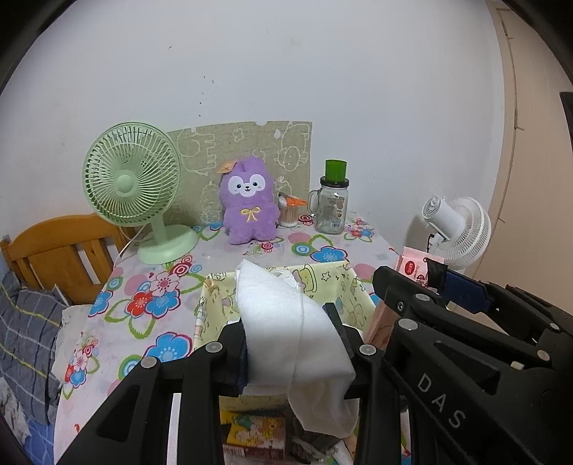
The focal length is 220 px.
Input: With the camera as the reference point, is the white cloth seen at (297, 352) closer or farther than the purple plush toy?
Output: closer
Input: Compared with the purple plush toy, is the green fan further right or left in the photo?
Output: left
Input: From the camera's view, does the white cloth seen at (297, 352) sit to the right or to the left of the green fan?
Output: right
